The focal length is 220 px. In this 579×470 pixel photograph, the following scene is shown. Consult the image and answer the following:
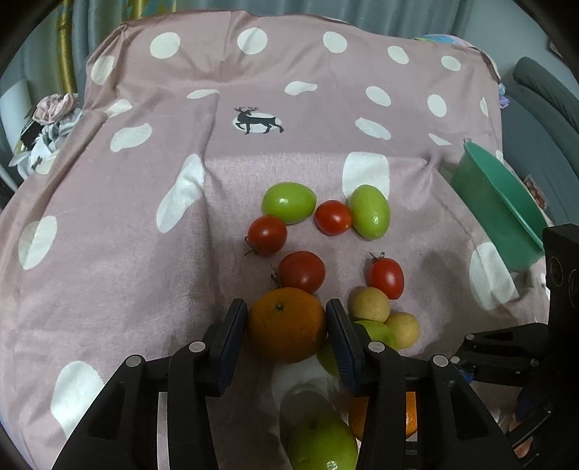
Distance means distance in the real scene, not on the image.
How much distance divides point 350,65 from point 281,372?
599 mm

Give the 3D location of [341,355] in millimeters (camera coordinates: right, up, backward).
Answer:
(22, -45, -82)

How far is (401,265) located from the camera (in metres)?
0.17

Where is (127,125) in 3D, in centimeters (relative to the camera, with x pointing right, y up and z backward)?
(-25.0, 19.0, -24.2)

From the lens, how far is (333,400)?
11.1 cm

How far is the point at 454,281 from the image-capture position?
0.17 metres

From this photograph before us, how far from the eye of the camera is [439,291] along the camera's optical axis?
16.1 cm

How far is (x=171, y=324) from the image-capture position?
0.332 feet

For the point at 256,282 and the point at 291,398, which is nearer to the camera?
the point at 291,398

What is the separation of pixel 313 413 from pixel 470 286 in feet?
0.61

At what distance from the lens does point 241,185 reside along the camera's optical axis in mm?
182

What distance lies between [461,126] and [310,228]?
2.064ft

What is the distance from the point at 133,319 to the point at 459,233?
11.58 inches

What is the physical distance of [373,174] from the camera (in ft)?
0.72

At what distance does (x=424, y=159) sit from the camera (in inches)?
9.19

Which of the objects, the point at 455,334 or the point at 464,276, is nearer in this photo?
the point at 455,334

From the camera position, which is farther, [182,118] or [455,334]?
[182,118]

